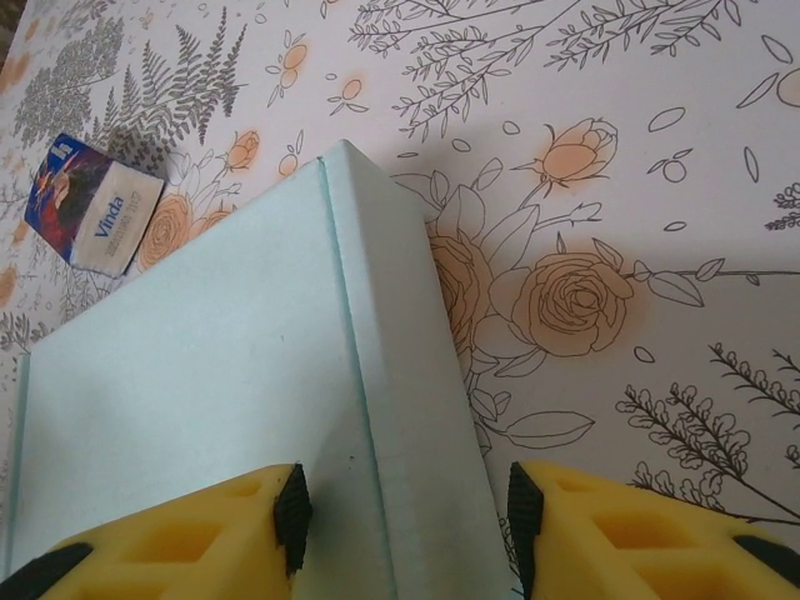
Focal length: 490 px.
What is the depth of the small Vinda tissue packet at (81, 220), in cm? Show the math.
True size ≈ 4.9 cm
Edges: (64, 258), (112, 158)
Size in the image = √((112 - 64)² + (258 - 158)²) = 111 px
Distance = focal length · true size / size in the image = 490 · 4.9 / 111 = 21.6 cm
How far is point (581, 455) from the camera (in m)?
0.11
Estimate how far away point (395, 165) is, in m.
0.16
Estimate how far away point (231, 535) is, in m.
0.07
